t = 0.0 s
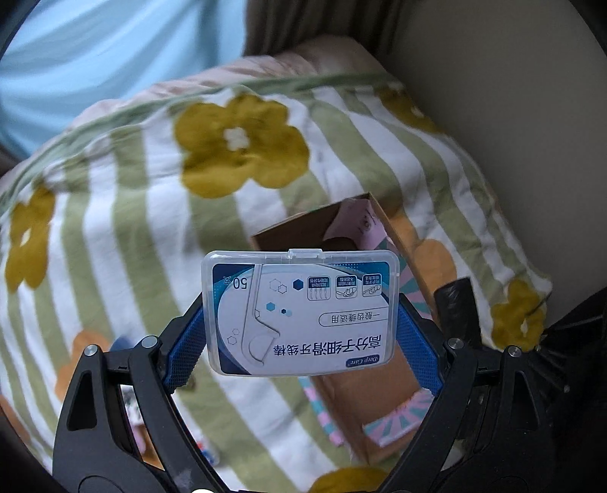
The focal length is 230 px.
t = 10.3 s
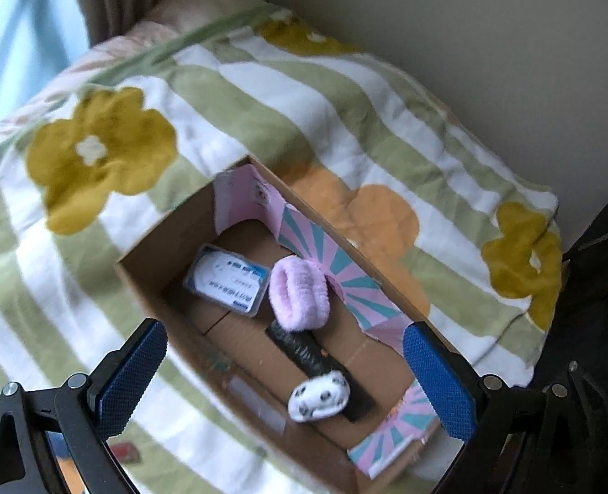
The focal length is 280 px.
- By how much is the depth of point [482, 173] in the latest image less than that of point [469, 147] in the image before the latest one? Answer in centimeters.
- 9 cm.
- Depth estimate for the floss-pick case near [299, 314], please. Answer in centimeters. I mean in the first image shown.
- Roughly 9 cm.
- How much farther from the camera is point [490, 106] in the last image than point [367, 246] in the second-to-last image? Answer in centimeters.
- 12 cm.
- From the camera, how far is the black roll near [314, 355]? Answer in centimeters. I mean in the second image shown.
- Roughly 26 cm.
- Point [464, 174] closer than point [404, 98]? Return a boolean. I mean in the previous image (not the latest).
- True
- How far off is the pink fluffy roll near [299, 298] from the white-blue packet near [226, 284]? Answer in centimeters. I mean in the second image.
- Roughly 7 cm.
